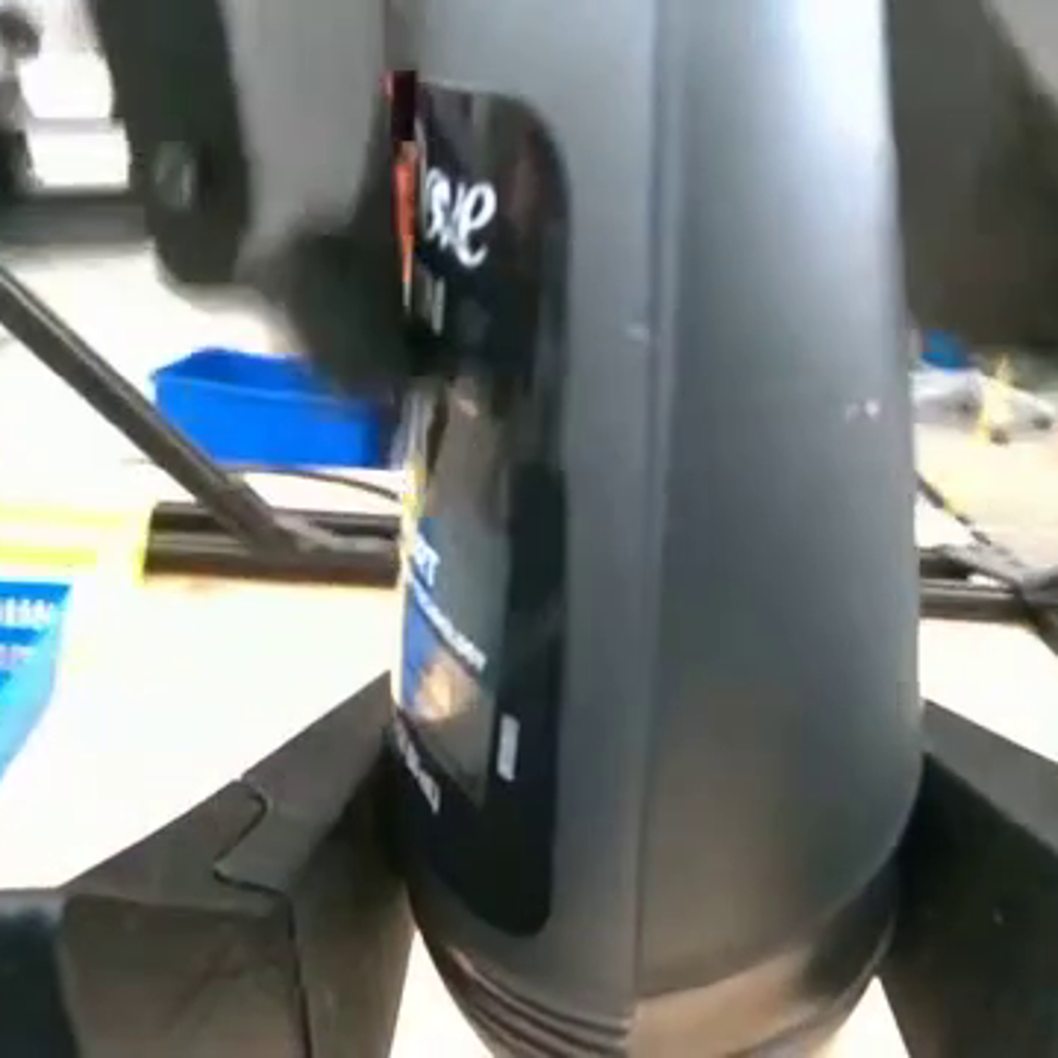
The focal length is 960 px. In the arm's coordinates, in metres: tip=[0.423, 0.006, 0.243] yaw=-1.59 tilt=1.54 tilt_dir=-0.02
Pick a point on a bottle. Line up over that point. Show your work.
Bottle: at (639, 501)
Going straight down, the gripper lands: below the image
Error right in the image: about -0.006 m
Error up in the image: about -0.036 m, after correcting for the viewing angle (in raw pixels, the point is above the landing spot)
Image right, in the arm's axes = (cos(yaw), sin(yaw)) = (cos(-1.59), sin(-1.59)) = (-0.019, -1.000)
Image up, in the arm's axes = (-sin(yaw), cos(yaw)) = (1.000, -0.019)
Move = error right * image right + error up * image up = -0.006 * (-0.019, -1.000) + (-0.036) * (1.000, -0.019) = (-0.036, 0.007) m
New position = tip + move = (0.423, 0.006) + (-0.036, 0.007) = (0.387, 0.013) m
Distance to move = sqrt((-0.036)^2 + 0.007^2) = 0.037 m
Lined up before the move (within 0.02 m)? 0.037 >= 0.02, so no
